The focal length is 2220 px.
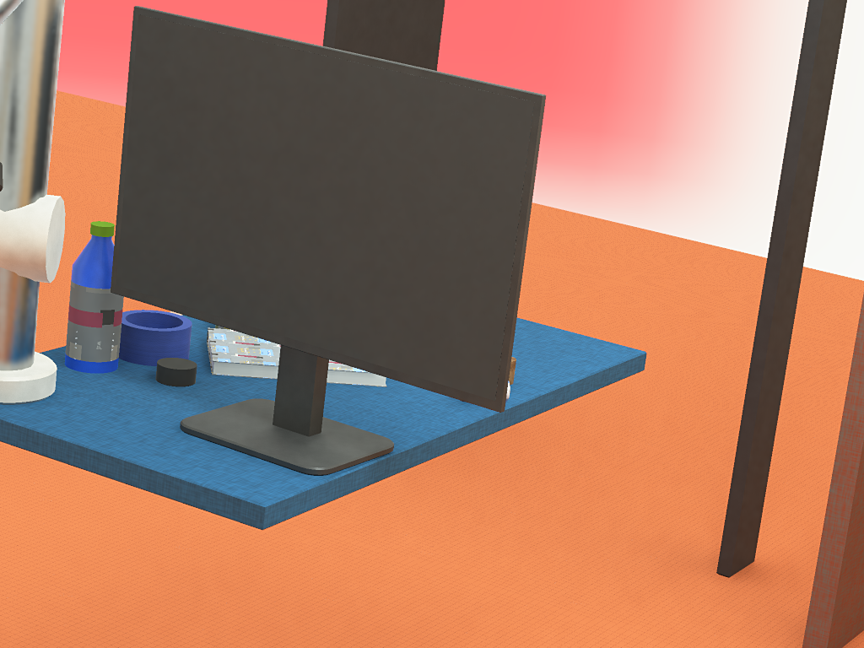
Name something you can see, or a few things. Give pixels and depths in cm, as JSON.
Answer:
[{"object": "monitor", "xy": [324, 221], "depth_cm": 258.1}]

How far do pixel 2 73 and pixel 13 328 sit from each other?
30.6cm

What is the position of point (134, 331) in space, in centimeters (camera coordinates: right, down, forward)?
(-38.6, 0.9, 288.5)

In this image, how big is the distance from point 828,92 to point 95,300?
78.23 inches

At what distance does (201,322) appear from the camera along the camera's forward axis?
312.2cm

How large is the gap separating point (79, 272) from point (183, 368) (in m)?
0.18

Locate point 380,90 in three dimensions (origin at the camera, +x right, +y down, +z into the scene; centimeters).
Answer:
(-5.8, -26.3, 250.8)

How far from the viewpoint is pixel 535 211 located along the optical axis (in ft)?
25.52

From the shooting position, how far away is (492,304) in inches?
97.21

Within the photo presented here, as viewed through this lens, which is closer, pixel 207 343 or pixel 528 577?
pixel 207 343

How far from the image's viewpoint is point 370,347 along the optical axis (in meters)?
2.57

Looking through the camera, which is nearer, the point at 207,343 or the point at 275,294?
the point at 275,294

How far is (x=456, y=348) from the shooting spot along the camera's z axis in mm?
2506

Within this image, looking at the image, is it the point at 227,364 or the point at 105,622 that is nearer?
the point at 227,364

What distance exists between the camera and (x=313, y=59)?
8.379 ft

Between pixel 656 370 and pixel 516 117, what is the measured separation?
11.795 feet

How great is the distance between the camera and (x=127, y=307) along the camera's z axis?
5946 millimetres

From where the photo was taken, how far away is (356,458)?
102.44 inches
